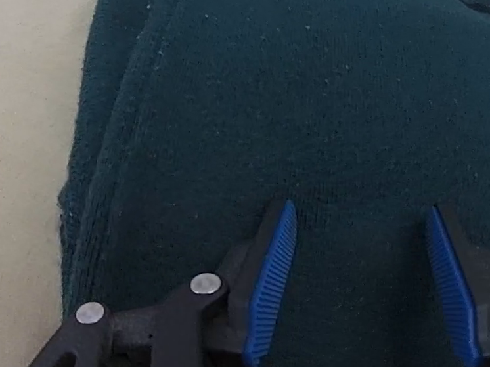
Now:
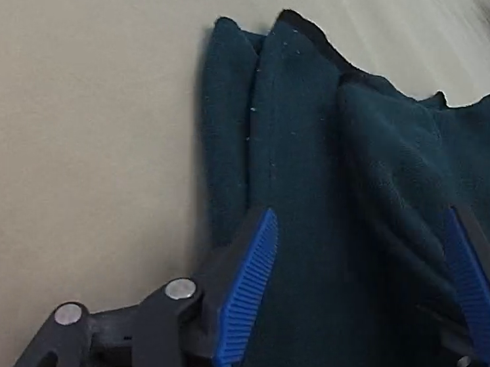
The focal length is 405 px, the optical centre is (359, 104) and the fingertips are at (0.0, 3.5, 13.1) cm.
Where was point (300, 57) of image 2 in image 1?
out of view
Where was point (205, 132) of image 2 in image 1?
[89, 50]
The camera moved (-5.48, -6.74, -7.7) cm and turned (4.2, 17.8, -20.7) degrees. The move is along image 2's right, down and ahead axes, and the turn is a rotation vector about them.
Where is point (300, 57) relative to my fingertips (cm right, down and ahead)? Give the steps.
Match in image 1: out of view, so can't triangulate
Depth ~ 24.4 cm
Right of the camera = (x - centre x) * depth / focal length = (300 - 359) * 24.4 / 405 = -3.6 cm
Down from the camera = (y - centre y) * depth / focal length = (57 - 104) * 24.4 / 405 = -2.8 cm
From the fingertips = (right, down, depth) - fingertips = (-3.6, -2.8, 24.4) - (0.0, 3.5, 13.1) = (-3.6, -6.3, 11.3) cm
Between the fingers? no
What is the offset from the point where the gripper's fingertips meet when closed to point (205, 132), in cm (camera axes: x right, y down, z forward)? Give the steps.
Match in image 1: (89, 50)
Lens distortion: too large to triangulate
Depth ~ 17.5 cm
Right of the camera ~ -7.0 cm
Down from the camera ~ 1.3 cm
From the fingertips = (right, down, depth) - fingertips = (-7.0, 1.3, 17.5) - (0.0, 3.5, 13.1) = (-7.0, -2.2, 4.4) cm
Between the fingers? no
